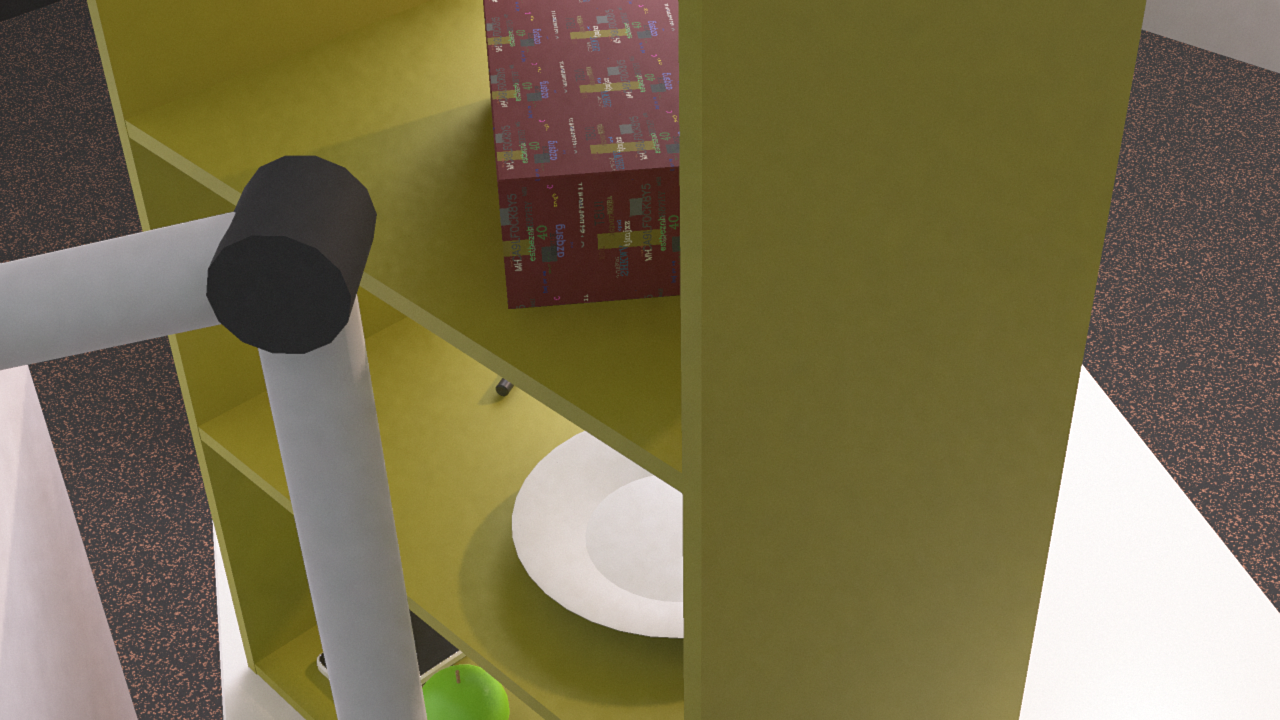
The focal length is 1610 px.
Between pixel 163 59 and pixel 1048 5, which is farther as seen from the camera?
pixel 163 59

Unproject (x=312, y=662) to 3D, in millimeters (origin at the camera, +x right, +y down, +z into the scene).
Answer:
(-233, 215, 1146)

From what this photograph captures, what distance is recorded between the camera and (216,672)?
2218mm

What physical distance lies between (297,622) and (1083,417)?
0.670m

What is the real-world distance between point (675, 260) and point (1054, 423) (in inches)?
10.05

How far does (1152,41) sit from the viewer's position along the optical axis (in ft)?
12.212

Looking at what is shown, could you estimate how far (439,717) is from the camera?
1.041 metres

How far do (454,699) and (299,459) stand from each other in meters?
0.443

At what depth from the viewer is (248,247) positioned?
0.567 m

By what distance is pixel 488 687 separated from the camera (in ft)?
3.461

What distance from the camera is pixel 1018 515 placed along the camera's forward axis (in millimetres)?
875

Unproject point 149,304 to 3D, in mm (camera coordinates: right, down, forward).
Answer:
(-181, -20, 593)

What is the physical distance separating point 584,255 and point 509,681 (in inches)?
9.94

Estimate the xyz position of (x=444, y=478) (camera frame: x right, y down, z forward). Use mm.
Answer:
(-118, 71, 971)

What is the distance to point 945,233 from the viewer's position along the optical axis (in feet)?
2.249

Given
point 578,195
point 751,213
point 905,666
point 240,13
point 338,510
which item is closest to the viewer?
point 751,213

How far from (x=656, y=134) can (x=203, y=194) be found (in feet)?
1.135

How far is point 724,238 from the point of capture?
1.879 feet

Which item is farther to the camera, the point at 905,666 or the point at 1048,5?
the point at 905,666

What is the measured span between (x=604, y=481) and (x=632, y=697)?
0.532 feet

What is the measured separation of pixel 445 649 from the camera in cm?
114.2

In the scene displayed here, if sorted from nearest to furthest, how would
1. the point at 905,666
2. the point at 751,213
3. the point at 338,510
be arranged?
the point at 751,213 → the point at 338,510 → the point at 905,666

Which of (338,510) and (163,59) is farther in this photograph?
(163,59)
